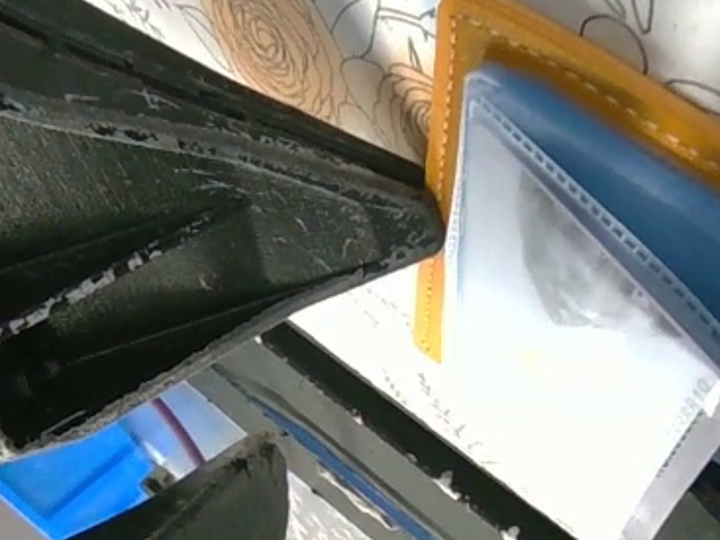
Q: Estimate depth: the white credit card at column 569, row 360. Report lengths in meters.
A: The distance between the lens and the white credit card at column 569, row 360 is 0.125 meters.
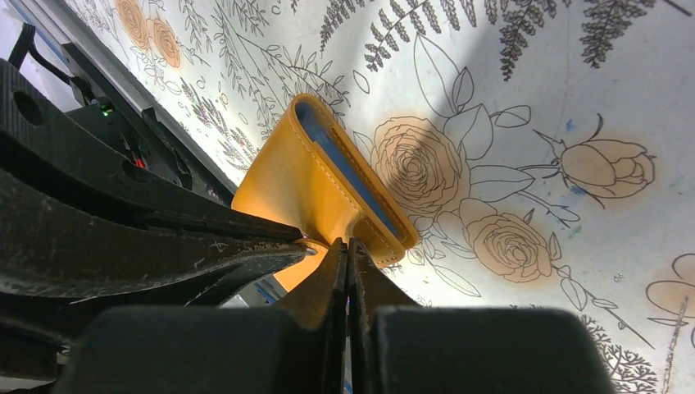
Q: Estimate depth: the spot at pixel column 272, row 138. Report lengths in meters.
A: The distance between the lens and the spot at pixel column 272, row 138 is 0.152 meters.
